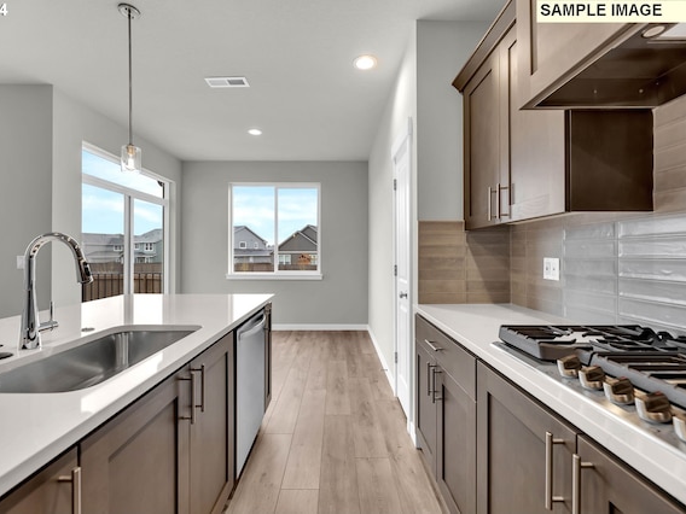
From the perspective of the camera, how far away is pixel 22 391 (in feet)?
3.64

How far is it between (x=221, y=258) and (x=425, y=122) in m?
4.72

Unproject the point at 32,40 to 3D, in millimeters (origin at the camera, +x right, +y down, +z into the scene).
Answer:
(-2225, -1551, 2850)

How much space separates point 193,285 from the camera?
642cm

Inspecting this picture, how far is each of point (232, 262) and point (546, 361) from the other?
5906 mm

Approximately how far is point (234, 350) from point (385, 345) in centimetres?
255

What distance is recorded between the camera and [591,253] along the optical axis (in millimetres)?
1720

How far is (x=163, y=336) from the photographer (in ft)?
5.45

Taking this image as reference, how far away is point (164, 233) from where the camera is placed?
6.15m

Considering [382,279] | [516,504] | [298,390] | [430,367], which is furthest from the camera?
[382,279]

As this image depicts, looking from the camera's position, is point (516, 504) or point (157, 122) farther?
point (157, 122)

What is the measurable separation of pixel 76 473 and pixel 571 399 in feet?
3.10

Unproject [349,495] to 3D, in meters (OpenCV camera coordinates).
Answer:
(0.03, 1.18, 1.99)

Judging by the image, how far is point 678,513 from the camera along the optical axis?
1.83 feet

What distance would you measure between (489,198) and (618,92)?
0.81 meters

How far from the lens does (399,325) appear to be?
333 centimetres

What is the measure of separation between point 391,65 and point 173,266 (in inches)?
179

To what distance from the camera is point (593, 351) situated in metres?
1.00

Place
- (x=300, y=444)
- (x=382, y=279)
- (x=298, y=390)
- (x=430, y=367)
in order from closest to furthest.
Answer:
(x=430, y=367) → (x=300, y=444) → (x=298, y=390) → (x=382, y=279)

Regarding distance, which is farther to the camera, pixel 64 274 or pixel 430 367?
pixel 64 274

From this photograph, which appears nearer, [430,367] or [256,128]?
[430,367]

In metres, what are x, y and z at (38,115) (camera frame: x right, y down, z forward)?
(-2.78, -1.29, 3.64)

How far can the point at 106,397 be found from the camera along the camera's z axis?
829mm
